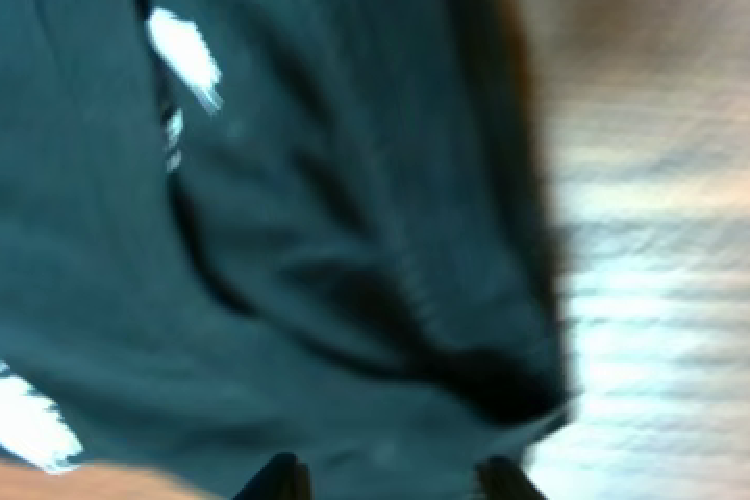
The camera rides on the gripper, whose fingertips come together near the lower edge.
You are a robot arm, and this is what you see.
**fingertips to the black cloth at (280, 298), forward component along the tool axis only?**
2.7 inches along the approach axis.

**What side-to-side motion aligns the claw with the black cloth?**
From here, 1.0 inches to the left.

